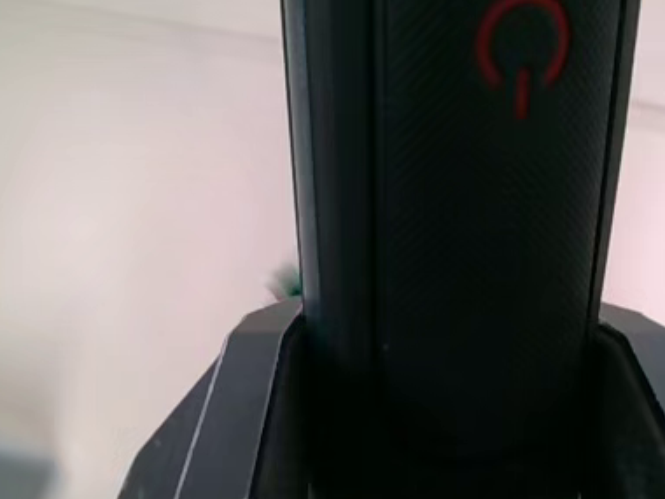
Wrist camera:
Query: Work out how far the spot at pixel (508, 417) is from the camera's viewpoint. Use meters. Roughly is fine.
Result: Approx. 0.07 meters
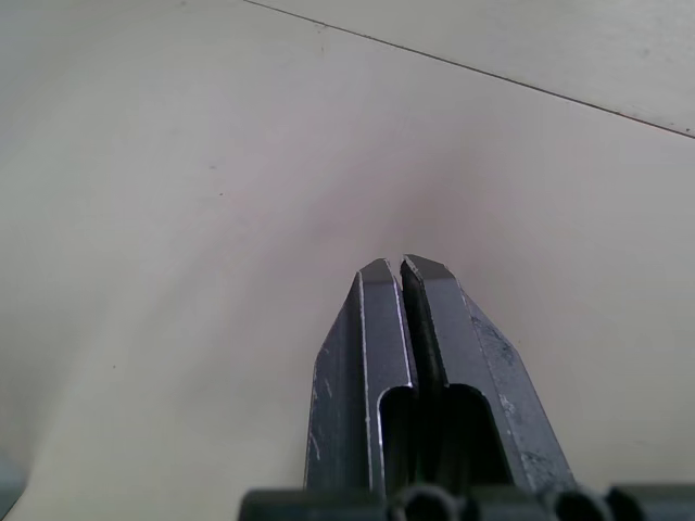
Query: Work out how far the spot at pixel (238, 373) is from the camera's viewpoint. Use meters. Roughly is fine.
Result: Approx. 0.11 meters
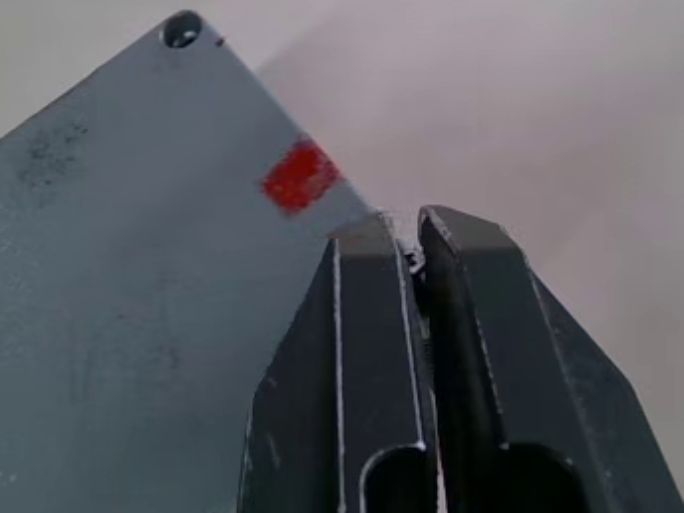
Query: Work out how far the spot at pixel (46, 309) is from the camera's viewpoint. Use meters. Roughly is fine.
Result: Approx. 0.12 meters
